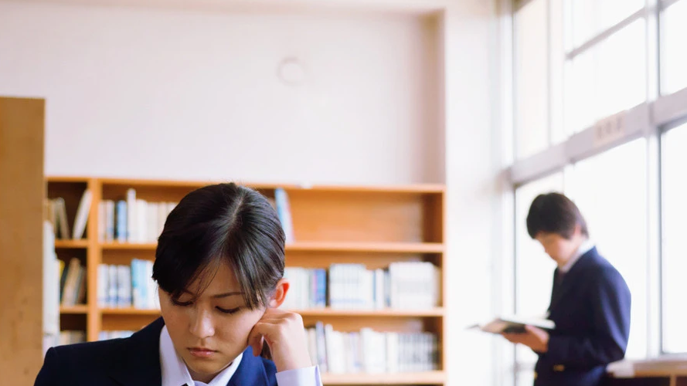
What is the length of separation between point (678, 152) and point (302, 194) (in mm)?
2531

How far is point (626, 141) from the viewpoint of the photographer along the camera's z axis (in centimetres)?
556

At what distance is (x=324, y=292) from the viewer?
6736 millimetres

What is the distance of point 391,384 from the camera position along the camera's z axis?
22.5ft

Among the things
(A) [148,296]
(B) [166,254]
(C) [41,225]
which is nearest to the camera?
(B) [166,254]

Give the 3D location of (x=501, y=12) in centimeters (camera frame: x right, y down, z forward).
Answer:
(97, -111, 715)

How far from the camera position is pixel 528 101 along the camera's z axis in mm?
6888

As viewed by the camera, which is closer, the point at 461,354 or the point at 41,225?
the point at 41,225

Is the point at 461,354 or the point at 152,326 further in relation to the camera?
the point at 461,354

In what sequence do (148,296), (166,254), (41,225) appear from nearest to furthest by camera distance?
(166,254) → (41,225) → (148,296)

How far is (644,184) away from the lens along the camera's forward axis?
5.37 meters

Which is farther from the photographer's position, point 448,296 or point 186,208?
point 448,296

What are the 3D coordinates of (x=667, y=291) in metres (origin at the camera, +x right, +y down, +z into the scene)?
(1.49, 0.45, 5.21)

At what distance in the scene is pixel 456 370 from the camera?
6.83 meters

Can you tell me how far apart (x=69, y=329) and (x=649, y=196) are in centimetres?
326

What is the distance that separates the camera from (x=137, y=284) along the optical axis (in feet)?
21.0

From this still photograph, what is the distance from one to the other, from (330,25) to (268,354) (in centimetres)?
548

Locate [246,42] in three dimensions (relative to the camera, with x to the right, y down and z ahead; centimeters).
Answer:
(-58, -91, 720)

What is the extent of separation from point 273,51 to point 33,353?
324cm

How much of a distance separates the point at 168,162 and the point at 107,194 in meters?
0.45

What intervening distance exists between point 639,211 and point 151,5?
327 cm

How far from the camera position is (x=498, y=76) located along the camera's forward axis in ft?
23.3

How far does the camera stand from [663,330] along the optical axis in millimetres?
5198
